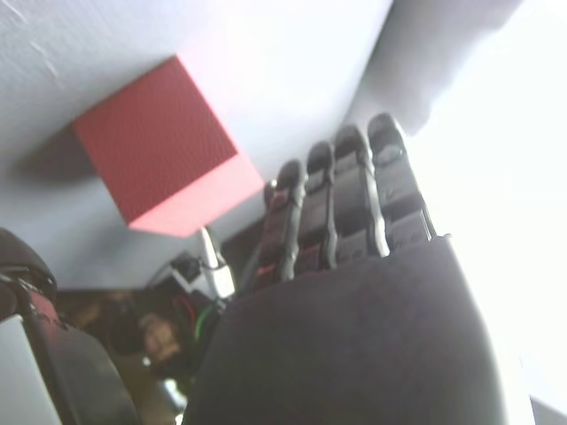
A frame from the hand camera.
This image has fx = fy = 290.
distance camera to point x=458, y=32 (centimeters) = 35.7
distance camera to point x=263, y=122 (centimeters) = 42.6
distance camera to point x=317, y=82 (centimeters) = 43.0
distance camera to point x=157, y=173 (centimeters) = 21.7
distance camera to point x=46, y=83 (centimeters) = 19.3
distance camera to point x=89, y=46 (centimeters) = 19.1
